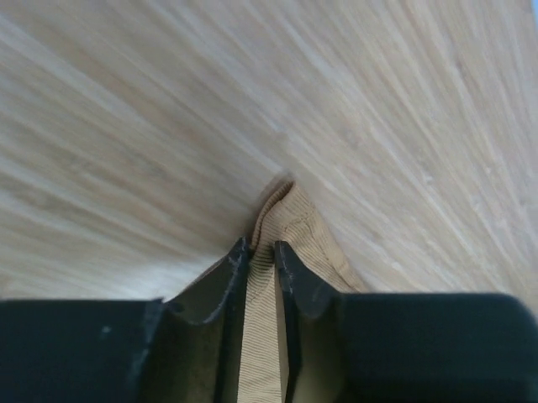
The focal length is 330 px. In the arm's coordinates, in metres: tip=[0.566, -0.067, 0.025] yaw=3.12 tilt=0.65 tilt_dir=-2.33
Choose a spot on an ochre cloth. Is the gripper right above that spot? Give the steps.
Ochre cloth: pixel (290, 218)
Spot straight below the gripper: (261, 243)
Error right in the image ≈ 0.016 m
Error up in the image ≈ 0.008 m
Image right, in the arm's axes = (cos(yaw), sin(yaw)) = (cos(3.12), sin(3.12)) = (-1.000, 0.022)
Image up, in the arm's axes = (-sin(yaw), cos(yaw)) = (-0.022, -1.000)
Move = error right × image right + error up × image up = 0.016 × (-1.000, 0.022) + 0.008 × (-0.022, -1.000) = (-0.016, -0.008) m
Goal = tip + move = (0.566, -0.067) + (-0.016, -0.008) = (0.550, -0.075) m
Distance to move = √((-0.016)² + (-0.008)²) = 0.018 m
Lined up (within 0.02 m)? 0.018 < 0.02, so yes
